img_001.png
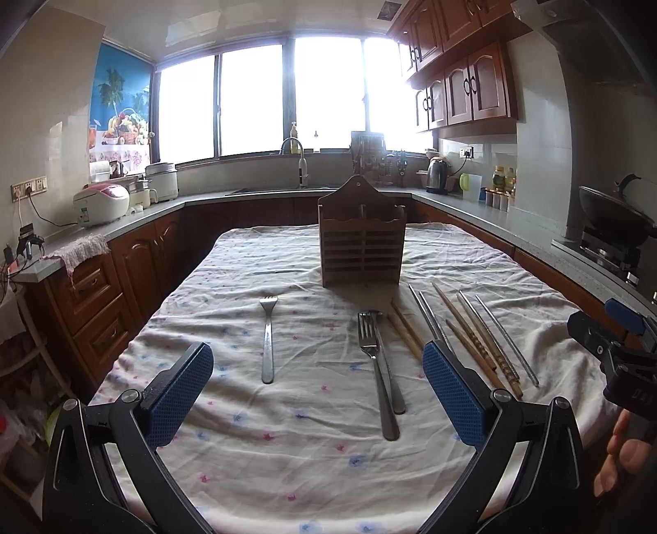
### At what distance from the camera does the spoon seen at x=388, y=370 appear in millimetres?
252mm.

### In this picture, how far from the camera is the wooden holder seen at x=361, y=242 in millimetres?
415mm.

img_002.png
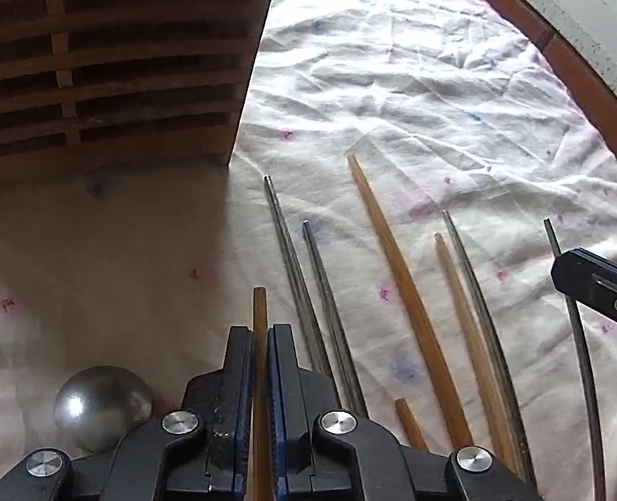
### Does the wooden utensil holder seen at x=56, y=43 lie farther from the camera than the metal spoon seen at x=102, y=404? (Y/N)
N.

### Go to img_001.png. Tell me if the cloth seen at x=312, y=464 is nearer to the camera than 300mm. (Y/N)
Y.

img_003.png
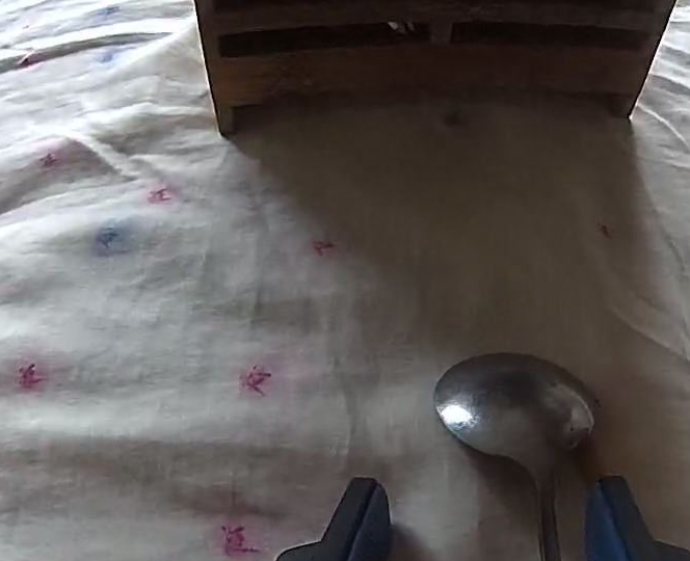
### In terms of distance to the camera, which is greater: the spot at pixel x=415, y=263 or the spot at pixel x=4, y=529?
The spot at pixel x=415, y=263.

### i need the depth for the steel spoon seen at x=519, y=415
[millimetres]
131mm.

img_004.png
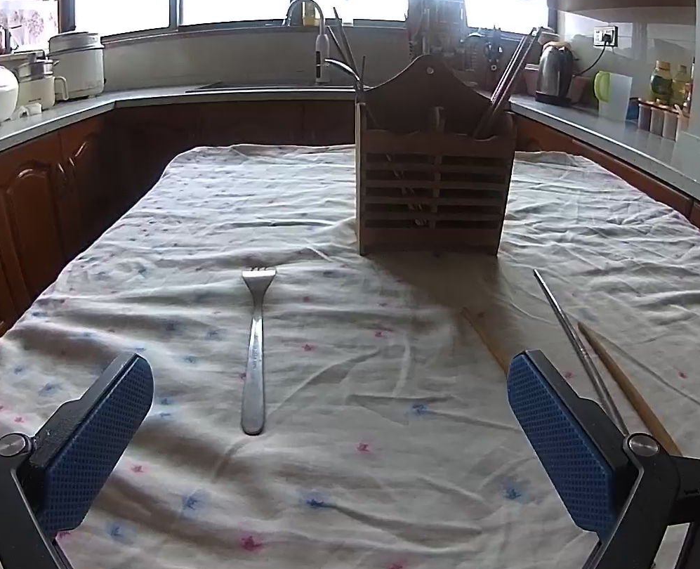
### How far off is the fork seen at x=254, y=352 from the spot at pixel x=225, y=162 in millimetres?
490mm.

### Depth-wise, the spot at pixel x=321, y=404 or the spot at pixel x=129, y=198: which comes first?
The spot at pixel x=321, y=404.

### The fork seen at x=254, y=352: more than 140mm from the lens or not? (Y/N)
Y.

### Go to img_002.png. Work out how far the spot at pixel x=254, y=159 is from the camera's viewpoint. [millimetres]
213mm.

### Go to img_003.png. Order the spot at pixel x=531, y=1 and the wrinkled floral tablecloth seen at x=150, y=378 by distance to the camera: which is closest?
The wrinkled floral tablecloth seen at x=150, y=378.

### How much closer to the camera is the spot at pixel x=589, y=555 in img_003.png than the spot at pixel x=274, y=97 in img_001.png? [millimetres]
1722mm.

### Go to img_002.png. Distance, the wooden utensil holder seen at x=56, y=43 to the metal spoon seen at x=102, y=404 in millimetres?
125mm.

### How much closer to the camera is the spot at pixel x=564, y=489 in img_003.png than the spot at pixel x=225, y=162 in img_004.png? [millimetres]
552mm.

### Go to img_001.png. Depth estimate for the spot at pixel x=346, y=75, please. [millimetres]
1750mm.

